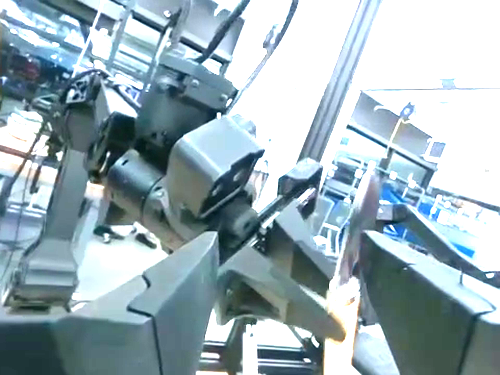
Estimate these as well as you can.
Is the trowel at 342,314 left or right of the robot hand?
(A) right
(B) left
A
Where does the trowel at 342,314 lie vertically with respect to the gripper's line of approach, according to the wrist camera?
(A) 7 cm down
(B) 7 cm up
A
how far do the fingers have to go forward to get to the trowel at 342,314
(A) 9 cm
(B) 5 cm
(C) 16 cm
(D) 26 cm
B
